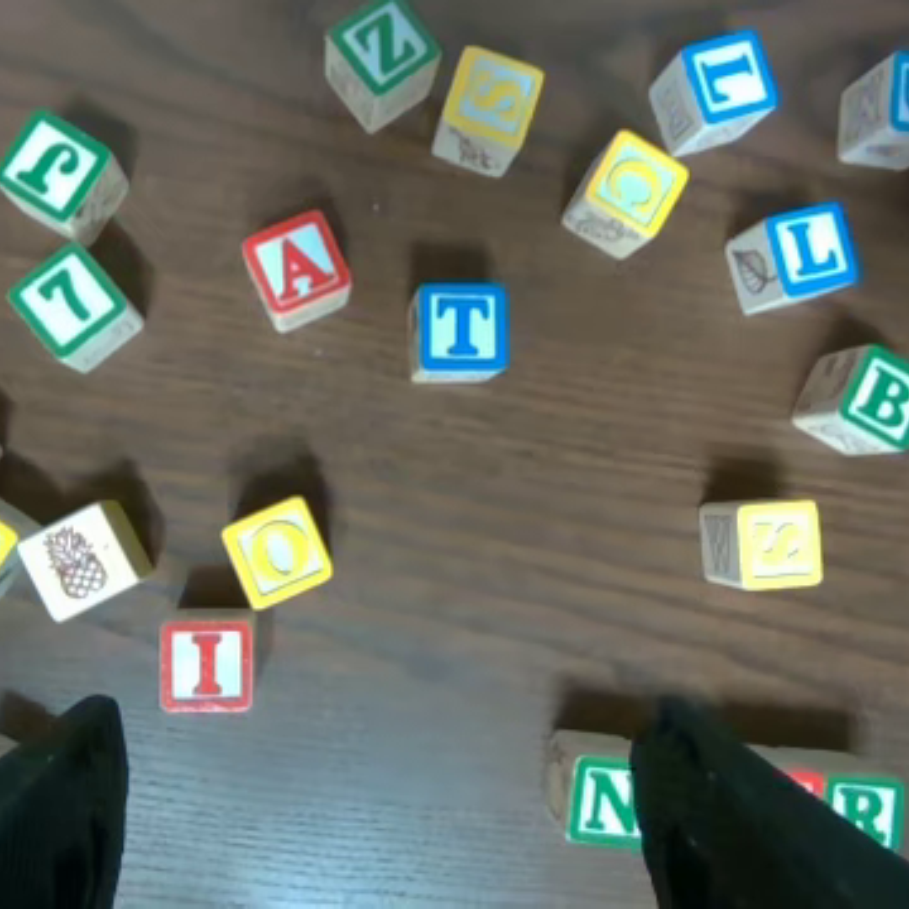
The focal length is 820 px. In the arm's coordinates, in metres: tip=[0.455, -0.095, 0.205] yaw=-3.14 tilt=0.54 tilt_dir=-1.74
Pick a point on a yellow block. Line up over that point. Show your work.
Yellow block: at (496, 92)
Where the gripper would land: (315, 594)
Error right in the picture ≈ 0.060 m
Error up in the picture ≈ 0.175 m
Picture right, in the arm's axes = (cos(yaw), sin(yaw)) = (cos(-3.14), sin(-3.14)) = (-1.000, -0.002)
Picture up, in the arm's axes = (-sin(yaw), cos(yaw)) = (0.002, -1.000)
Move = error right * picture right + error up * picture up = 0.060 * (-1.000, -0.002) + 0.175 * (0.002, -1.000) = (-0.060, -0.175) m
Goal = tip + move = (0.455, -0.095) + (-0.060, -0.175) = (0.395, -0.270) m
Length of the move = sqrt((-0.060)^2 + (-0.175)^2) = 0.185 m
Already lined up (within 0.02 m)? 0.185 >= 0.02, so no
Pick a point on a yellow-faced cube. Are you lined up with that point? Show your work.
Yellow-faced cube: at (276, 541)
Where the gripper would land: (315, 594)
Error right in the picture ≈ -0.013 m
Error up in the picture ≈ 0.017 m
Picture right, in the arm's axes = (cos(yaw), sin(yaw)) = (cos(-3.14), sin(-3.14)) = (-1.000, -0.002)
Picture up, in the arm's axes = (-sin(yaw), cos(yaw)) = (0.002, -1.000)
Move = error right * picture right + error up * picture up = -0.013 * (-1.000, -0.002) + 0.017 * (0.002, -1.000) = (0.013, -0.017) m
Goal = tip + move = (0.455, -0.095) + (0.013, -0.017) = (0.468, -0.112) m
Length of the move = sqrt(0.013^2 + (-0.017)^2) = 0.021 m
Lined up (within 0.02 m)? 0.021 >= 0.02, so no
